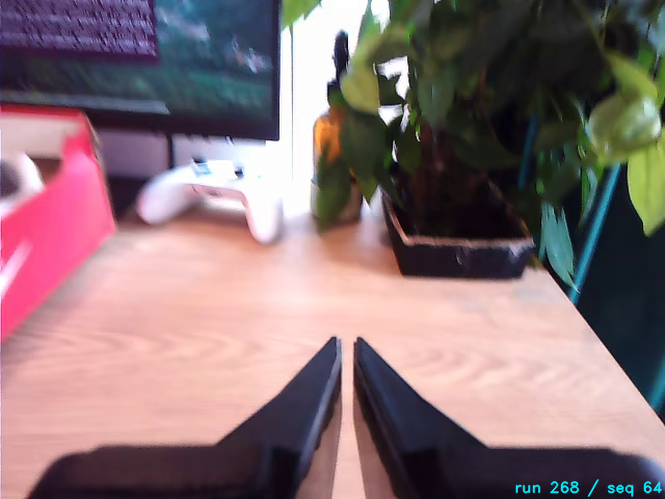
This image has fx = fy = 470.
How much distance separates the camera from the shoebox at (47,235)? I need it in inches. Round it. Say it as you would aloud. Fifteen inches
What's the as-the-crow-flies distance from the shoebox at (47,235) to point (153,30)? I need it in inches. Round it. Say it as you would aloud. Seven inches
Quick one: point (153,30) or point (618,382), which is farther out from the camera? Point (153,30)
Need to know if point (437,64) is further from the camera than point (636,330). No
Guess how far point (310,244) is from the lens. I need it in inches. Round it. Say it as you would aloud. Nineteen inches
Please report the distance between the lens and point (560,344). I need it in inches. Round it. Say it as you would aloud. Fourteen inches
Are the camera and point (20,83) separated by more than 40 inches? No
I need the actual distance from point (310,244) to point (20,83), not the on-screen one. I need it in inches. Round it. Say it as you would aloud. Eleven inches
